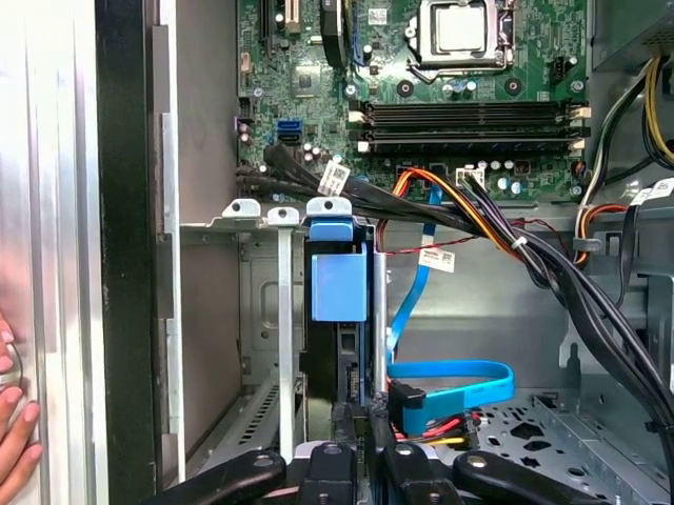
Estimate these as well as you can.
**From the camera's viewpoint, is the spot at (380, 265) closer in than the spot at (304, 91)?**
yes

**please estimate depth for the spot at (107, 354)
Use inches.**
5.9 in

**As seen in the photo, which lies farther from the camera: the spot at (503, 138) or the spot at (74, 201)?**
the spot at (74, 201)

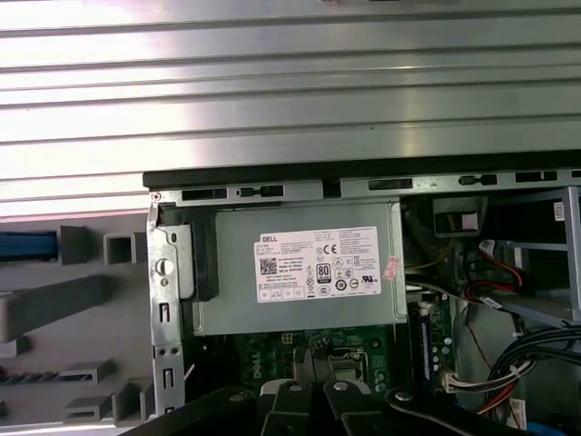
**please estimate depth for the spot at (34, 339)
Use inches.**
14.3 in

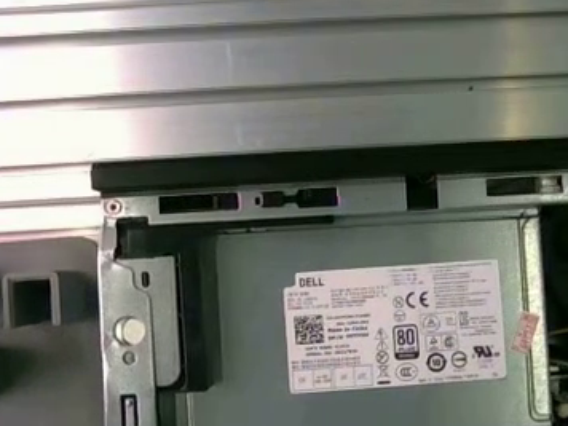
**please estimate depth for the spot at (182, 29)
Use inches.**
15.5 in

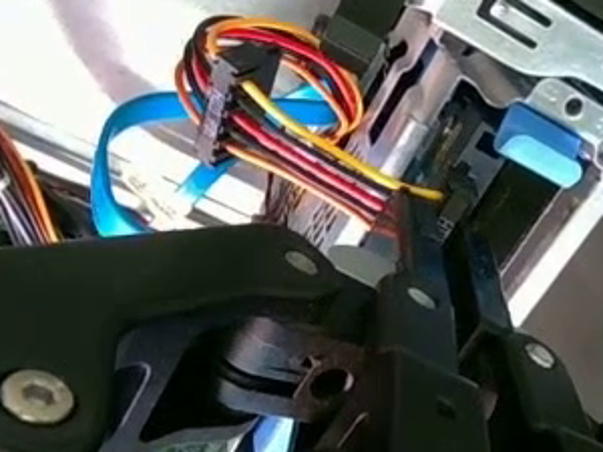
**please estimate depth for the spot at (230, 87)
Use inches.**
6.2 in

